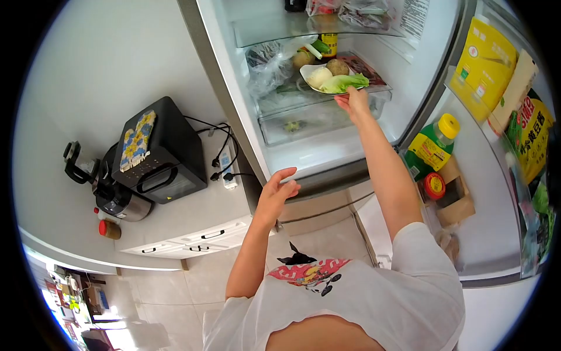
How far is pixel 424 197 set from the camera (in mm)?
355

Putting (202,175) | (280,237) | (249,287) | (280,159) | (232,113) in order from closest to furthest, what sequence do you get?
(232,113) < (249,287) < (280,159) < (202,175) < (280,237)

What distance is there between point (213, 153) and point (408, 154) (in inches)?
30.85

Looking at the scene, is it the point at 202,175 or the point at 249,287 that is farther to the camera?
the point at 202,175

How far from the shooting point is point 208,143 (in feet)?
2.664

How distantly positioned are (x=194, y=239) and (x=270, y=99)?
2.288 ft

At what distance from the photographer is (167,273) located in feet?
3.671

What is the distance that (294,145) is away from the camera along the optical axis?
0.571 metres

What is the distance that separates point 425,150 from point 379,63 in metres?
0.337

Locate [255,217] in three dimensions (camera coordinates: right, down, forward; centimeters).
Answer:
(-6.1, 9.7, 34.0)

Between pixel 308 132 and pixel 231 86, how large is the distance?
15.16 inches

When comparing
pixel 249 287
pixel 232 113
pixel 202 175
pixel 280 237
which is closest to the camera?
pixel 232 113

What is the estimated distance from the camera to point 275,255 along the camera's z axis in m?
1.252

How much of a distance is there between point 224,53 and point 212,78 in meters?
0.042

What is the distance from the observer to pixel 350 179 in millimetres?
553

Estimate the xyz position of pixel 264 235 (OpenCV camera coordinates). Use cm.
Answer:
(-4.5, 13.2, 33.8)

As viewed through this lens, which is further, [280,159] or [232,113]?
[280,159]

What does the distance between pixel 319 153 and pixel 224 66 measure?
1.318 ft

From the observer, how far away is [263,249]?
1.137 feet

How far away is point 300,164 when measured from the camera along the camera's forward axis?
19.82 inches

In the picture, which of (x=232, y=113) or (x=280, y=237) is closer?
(x=232, y=113)

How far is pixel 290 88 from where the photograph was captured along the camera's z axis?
1.809ft

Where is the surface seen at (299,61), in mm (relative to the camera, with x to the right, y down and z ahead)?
(43, -343, 505)
